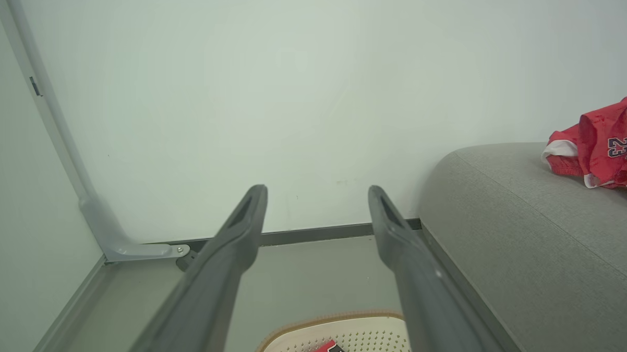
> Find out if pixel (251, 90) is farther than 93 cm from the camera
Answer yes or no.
no
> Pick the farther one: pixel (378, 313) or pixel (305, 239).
pixel (305, 239)
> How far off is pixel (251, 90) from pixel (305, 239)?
47.6 cm
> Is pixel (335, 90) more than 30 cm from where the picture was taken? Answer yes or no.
yes
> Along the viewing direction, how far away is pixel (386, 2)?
54.1 cm
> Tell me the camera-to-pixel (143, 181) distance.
64.8 cm
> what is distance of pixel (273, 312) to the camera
60.6 cm
